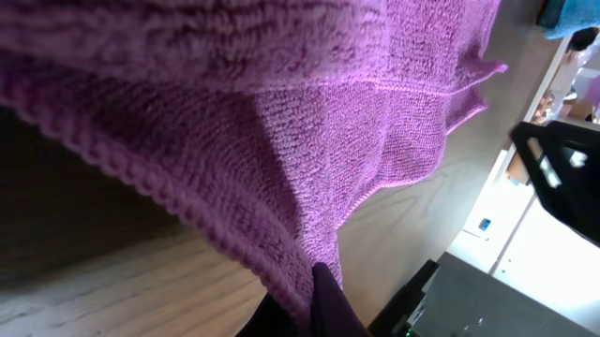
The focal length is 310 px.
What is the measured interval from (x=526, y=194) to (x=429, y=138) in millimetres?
3734

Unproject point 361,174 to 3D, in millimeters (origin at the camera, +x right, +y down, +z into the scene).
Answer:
(28, 2, 144)

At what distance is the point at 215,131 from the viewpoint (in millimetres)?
76

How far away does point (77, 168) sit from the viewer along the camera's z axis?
0.197ft

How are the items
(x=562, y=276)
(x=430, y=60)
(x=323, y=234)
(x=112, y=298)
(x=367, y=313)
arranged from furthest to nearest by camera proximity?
(x=562, y=276), (x=367, y=313), (x=430, y=60), (x=323, y=234), (x=112, y=298)

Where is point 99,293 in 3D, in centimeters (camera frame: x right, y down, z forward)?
(-5.1, 3.1, 7.5)

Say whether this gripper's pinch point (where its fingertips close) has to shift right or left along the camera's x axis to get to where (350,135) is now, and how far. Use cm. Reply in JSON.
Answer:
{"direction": "right", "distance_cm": 2.0}

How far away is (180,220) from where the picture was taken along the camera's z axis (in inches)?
3.37

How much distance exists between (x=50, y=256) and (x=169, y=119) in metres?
0.038

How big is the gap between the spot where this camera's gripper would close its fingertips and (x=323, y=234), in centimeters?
2.8

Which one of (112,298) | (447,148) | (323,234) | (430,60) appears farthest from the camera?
(447,148)

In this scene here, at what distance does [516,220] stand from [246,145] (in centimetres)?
390.8

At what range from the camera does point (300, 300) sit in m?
0.072

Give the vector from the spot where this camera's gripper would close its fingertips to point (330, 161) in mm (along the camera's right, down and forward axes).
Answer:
(12, -37, 23)

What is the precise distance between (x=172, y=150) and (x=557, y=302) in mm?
4188

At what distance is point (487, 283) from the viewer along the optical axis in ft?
10.818

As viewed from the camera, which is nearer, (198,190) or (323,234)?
(198,190)

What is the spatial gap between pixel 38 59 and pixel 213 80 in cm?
3.0

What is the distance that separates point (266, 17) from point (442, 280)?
388.6 cm

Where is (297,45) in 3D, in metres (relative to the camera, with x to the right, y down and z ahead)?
(-0.001, -0.032, 0.077)

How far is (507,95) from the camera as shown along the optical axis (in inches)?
17.86

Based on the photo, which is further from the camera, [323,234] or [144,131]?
[323,234]

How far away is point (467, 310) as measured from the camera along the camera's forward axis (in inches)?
122.70

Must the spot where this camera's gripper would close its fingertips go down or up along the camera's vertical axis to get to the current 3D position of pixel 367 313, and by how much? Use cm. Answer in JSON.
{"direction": "down", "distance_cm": 12.6}

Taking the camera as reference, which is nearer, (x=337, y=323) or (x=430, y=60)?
(x=337, y=323)

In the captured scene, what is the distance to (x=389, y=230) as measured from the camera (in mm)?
263

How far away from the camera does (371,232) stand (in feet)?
0.741
